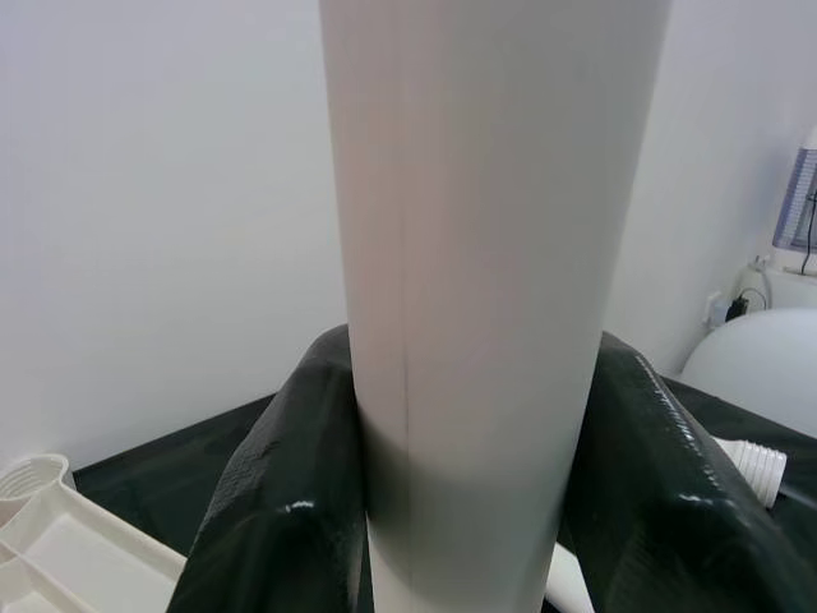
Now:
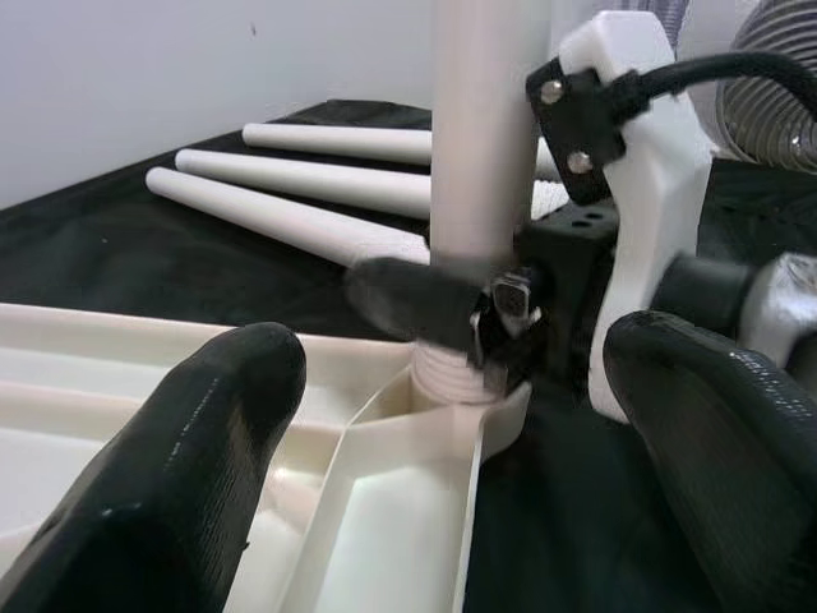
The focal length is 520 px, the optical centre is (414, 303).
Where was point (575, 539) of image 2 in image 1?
out of view
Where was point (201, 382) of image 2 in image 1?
on the gripper
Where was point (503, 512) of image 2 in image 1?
out of view
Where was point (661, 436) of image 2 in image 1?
on the gripper
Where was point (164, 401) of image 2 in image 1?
on the gripper
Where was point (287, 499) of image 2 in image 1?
out of view
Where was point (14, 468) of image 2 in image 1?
out of view
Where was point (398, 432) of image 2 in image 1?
out of view
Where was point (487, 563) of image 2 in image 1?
out of view
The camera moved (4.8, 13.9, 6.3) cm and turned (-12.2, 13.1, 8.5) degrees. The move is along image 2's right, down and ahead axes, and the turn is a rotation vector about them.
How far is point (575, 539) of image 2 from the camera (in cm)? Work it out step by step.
Match in image 1: out of view, so can't triangulate
Estimated depth ≈ 20.8 cm
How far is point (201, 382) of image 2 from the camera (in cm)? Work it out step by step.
Match in image 1: it moves with the camera, so can't triangulate
Estimated depth ≈ 7.0 cm
